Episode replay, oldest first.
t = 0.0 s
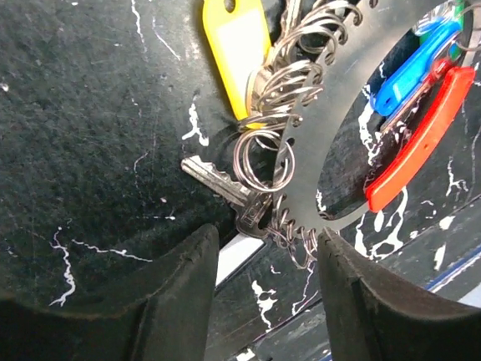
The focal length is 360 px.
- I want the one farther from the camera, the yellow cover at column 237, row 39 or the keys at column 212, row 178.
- The keys lies farther out.
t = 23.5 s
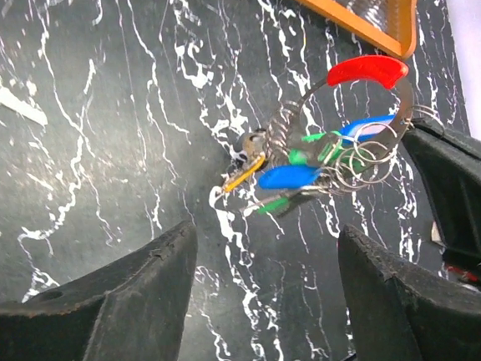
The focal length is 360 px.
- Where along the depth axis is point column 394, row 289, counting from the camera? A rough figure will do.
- About 8 cm from the camera.
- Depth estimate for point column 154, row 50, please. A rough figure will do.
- It's roughly 32 cm from the lens.
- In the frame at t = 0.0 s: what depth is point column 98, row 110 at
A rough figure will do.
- Maybe 11 cm.
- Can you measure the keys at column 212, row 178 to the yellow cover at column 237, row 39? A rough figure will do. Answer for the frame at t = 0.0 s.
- It comes to 5 cm.
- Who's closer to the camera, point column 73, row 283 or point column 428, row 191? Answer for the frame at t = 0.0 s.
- Point column 73, row 283, it seems.
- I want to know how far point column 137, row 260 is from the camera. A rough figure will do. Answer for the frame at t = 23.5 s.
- Its depth is about 10 cm.
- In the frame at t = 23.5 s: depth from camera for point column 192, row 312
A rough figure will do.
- 31 cm, roughly.
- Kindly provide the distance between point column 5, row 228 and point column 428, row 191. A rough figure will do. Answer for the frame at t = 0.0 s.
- Roughly 21 cm in a straight line.
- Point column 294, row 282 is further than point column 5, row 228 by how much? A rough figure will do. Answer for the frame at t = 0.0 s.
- Estimated 8 cm.
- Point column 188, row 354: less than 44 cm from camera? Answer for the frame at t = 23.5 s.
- yep
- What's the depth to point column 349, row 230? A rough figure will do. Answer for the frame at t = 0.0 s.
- Estimated at 19 cm.
